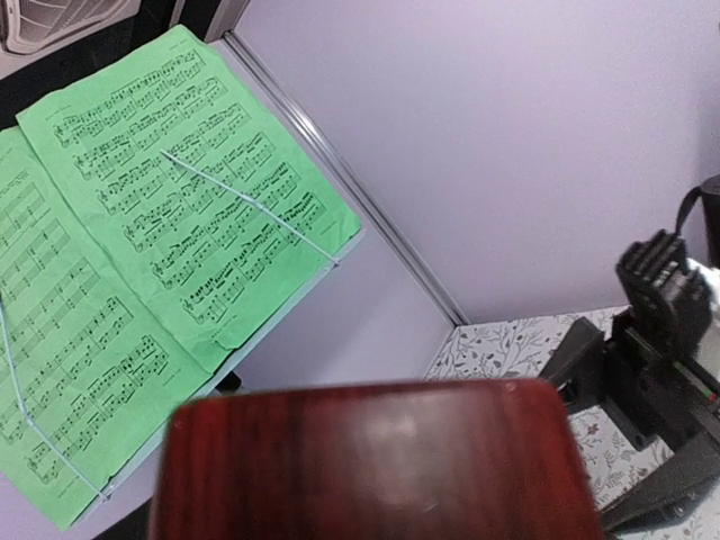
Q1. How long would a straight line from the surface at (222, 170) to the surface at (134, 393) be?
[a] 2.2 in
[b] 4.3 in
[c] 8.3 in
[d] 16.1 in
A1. [c]

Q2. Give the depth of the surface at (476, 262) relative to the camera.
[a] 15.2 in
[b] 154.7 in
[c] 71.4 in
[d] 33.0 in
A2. [d]

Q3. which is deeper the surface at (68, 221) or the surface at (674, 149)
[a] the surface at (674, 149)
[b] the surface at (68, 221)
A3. [a]

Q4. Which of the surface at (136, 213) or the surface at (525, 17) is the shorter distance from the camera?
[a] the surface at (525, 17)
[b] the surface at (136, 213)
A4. [b]

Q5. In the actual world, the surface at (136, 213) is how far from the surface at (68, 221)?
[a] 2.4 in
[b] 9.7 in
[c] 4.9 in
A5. [a]

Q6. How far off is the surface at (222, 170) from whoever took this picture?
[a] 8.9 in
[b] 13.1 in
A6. [b]

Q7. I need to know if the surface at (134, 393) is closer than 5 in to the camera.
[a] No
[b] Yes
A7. [a]

